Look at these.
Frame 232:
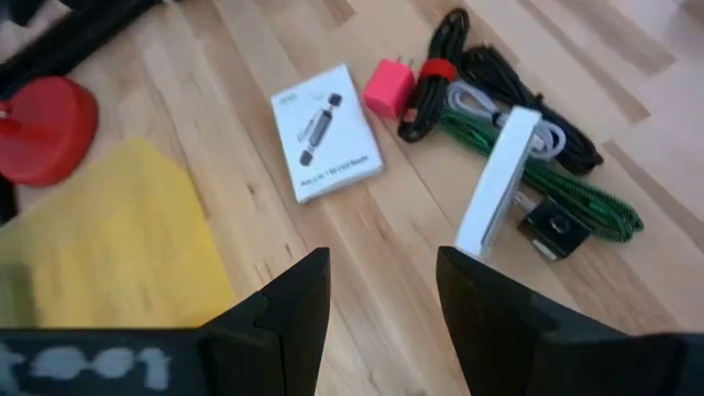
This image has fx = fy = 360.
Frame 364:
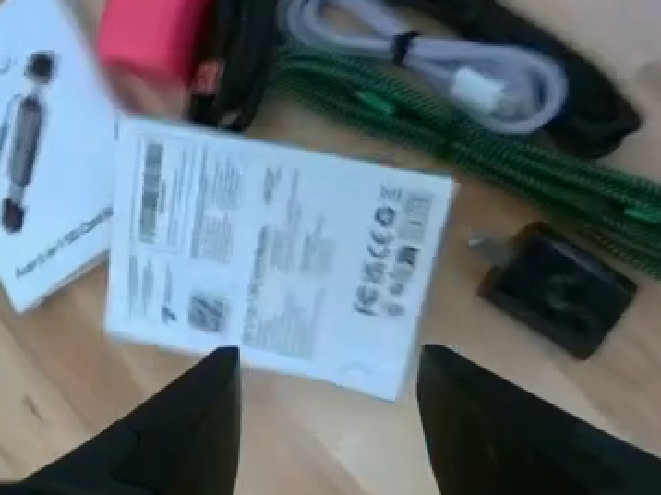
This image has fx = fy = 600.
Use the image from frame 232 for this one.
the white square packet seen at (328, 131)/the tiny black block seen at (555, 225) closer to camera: tiny black block
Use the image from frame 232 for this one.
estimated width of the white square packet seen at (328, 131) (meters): 0.084
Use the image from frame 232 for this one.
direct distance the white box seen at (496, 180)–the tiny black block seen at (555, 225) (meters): 0.094
